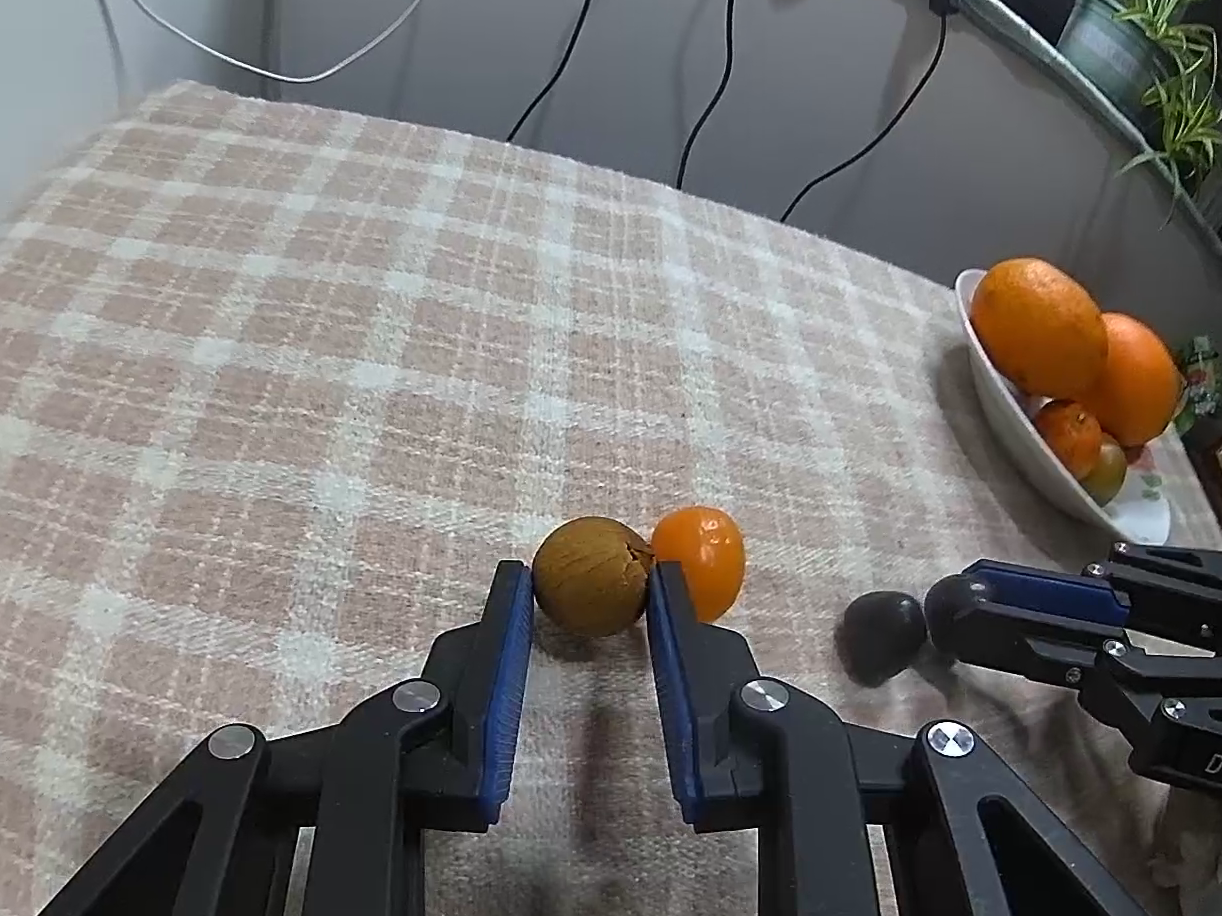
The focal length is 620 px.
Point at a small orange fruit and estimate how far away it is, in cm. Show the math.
Pixel: (703, 558)
Endpoints: (675, 510), (737, 598)
Apparent size = sqrt((737 - 675)^2 + (598 - 510)^2) = 108 px
True size ≈ 2.5 cm
Depth = focal length * true size / apparent size = 620 * 2.5 / 108 = 14.4 cm
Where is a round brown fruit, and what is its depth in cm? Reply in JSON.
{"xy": [585, 573], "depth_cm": 11.4}
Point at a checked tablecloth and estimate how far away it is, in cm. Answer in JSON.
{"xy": [253, 378], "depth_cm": 14.3}
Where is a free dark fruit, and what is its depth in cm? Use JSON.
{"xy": [885, 635], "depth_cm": 13.7}
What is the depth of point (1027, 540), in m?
0.207
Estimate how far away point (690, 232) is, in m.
0.254
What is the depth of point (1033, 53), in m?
0.341
